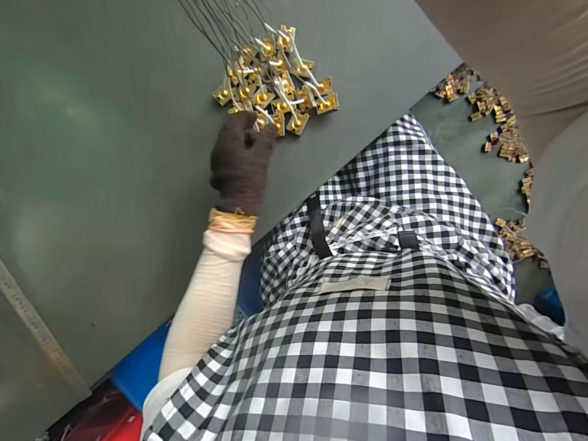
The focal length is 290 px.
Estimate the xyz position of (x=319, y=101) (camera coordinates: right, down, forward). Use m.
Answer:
(0.041, -0.191, 0.459)

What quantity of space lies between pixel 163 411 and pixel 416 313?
0.196 m

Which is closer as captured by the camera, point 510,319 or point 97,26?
point 510,319

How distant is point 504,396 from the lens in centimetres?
14.8

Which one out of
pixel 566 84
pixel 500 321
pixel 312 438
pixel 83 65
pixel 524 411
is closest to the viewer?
pixel 566 84

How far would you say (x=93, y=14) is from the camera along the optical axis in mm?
569

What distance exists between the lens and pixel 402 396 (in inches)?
6.43

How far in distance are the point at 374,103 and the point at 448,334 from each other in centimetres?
37.1

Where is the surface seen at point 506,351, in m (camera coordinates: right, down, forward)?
(0.126, 0.078, 0.169)

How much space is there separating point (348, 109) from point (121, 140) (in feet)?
1.644

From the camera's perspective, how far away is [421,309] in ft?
0.668

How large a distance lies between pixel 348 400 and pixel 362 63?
441 mm

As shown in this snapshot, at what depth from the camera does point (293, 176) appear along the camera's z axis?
1.634 ft

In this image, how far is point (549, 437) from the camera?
5.17 inches

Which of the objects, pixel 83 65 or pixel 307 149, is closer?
pixel 307 149

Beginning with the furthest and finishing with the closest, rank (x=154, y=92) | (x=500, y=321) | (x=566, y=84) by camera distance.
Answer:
1. (x=154, y=92)
2. (x=500, y=321)
3. (x=566, y=84)

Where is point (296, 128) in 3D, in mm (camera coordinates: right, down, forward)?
(5, -153, 476)

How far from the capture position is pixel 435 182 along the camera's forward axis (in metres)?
0.495

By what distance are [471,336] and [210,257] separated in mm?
295

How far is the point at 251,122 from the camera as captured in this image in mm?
419

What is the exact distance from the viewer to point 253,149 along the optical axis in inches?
15.61

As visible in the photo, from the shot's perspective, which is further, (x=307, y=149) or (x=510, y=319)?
(x=307, y=149)

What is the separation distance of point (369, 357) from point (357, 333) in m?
0.019
